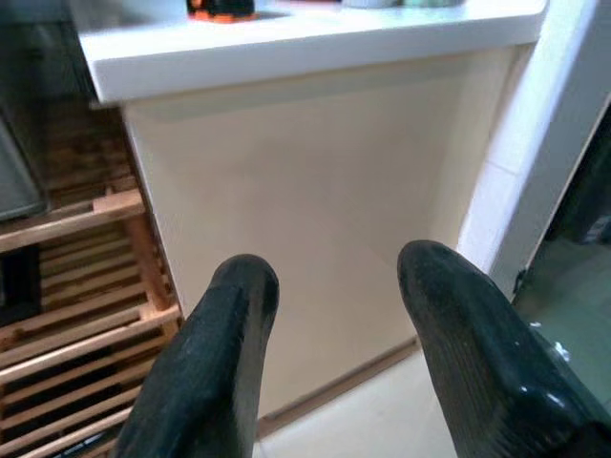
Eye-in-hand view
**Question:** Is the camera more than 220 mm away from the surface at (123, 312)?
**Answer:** Yes.

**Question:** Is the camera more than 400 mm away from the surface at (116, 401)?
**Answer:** Yes.

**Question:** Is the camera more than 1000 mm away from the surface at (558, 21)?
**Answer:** No.

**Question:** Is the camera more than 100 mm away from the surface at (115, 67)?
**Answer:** Yes.

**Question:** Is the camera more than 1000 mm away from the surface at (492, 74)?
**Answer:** No.

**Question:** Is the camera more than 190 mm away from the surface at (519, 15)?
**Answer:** Yes.

